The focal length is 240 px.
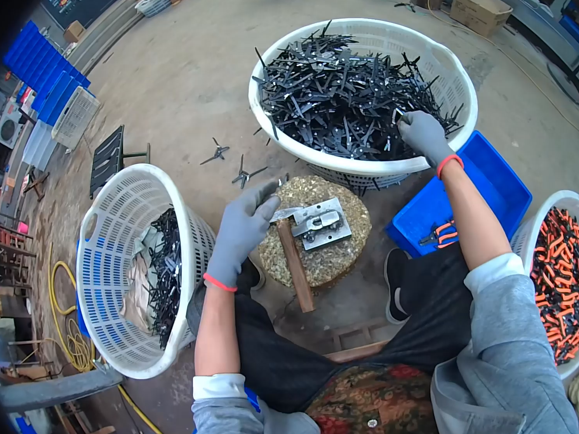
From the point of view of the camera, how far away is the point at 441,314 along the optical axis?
0.327 m

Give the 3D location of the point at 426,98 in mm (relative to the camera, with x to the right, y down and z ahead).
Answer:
(425, -399, 617)

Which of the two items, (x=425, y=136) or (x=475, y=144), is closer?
(x=425, y=136)

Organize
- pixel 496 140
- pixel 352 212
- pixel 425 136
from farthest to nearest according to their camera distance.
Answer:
pixel 496 140
pixel 352 212
pixel 425 136

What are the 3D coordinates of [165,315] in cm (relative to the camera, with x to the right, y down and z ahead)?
(-39.4, 28.8, 62.4)

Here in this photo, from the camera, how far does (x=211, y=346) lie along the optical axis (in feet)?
0.951

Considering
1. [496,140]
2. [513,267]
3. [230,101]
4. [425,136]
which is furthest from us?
[230,101]

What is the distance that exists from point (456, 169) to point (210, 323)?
415mm

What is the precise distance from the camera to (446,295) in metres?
0.326

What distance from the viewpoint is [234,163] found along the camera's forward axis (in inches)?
38.47

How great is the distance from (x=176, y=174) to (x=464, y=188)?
3.719 feet

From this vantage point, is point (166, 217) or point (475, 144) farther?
point (166, 217)

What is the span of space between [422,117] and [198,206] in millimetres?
879

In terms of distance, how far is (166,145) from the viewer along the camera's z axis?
115.4 centimetres

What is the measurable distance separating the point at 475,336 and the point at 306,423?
0.795 feet

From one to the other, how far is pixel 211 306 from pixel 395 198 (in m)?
0.712

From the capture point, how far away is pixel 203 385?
0.871 ft

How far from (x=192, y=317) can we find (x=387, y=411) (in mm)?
321

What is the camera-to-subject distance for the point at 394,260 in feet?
2.308

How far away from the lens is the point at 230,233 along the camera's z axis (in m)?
0.310

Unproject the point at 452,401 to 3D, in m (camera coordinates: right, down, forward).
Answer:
(0.143, 0.172, 0.131)

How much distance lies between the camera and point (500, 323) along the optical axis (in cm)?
16.6
